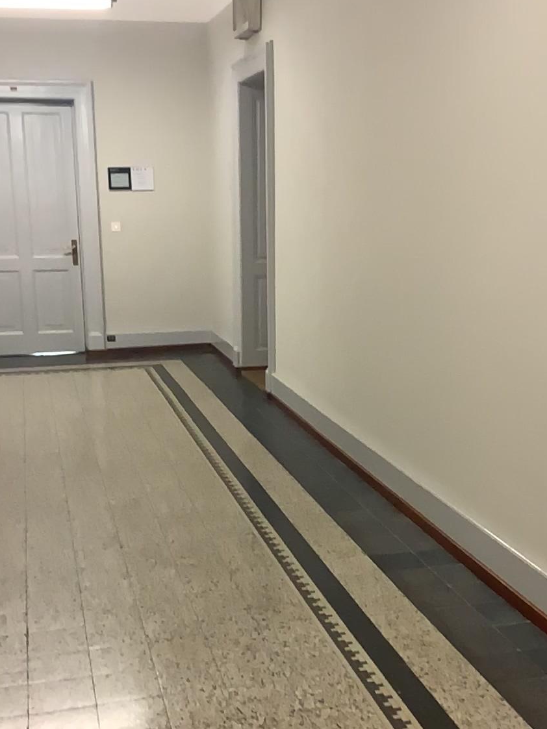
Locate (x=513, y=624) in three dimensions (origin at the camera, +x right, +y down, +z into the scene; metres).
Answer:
(0.85, 0.91, 3.60)

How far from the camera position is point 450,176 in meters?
4.33

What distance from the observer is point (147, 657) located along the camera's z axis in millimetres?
3378

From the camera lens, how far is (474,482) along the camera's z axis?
4.23 meters

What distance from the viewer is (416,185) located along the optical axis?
4701 mm

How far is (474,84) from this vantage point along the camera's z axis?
4.07 meters

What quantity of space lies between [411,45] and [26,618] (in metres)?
2.97

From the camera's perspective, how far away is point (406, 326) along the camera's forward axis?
4.89 m

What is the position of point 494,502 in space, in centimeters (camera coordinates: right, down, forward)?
(87, 54, 406)

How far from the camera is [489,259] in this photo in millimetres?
3998

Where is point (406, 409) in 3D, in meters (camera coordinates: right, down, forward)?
(0.64, 0.22, 4.95)

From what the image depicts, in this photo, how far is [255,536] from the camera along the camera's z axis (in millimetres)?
4525

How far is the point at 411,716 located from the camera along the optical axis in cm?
298
